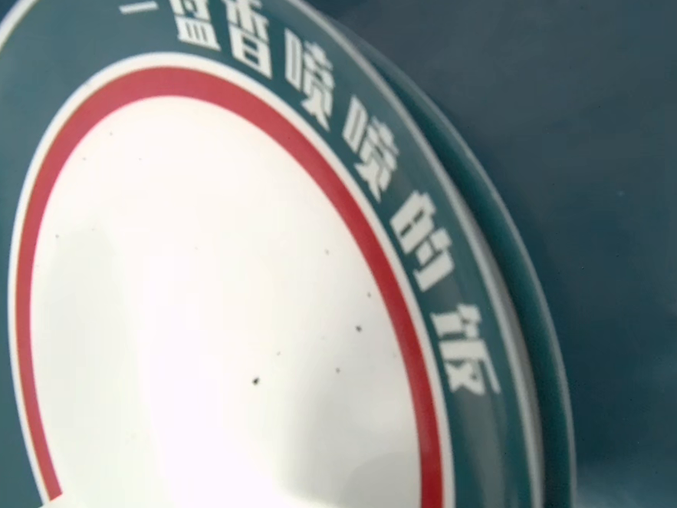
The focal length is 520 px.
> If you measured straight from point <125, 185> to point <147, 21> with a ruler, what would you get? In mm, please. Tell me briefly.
Straight line: 37 mm.
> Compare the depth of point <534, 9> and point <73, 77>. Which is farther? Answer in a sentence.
Point <73, 77> is more distant.
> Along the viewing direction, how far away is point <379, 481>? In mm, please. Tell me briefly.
Looks like 97 mm.
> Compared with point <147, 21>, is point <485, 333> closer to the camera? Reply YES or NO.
YES.
